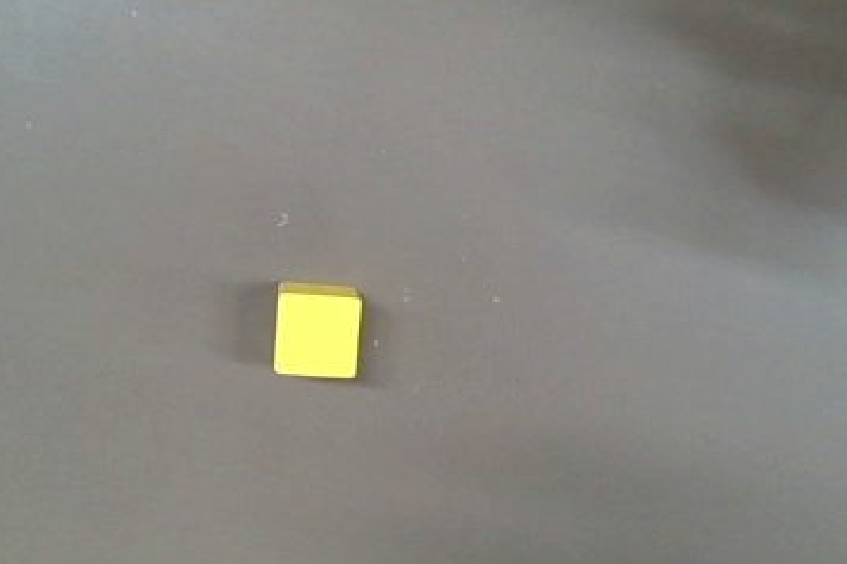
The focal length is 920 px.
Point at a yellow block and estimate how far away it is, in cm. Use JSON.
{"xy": [312, 336], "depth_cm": 55.0}
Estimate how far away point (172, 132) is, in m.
0.576
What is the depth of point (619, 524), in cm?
62.6
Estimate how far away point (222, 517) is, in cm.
61.2
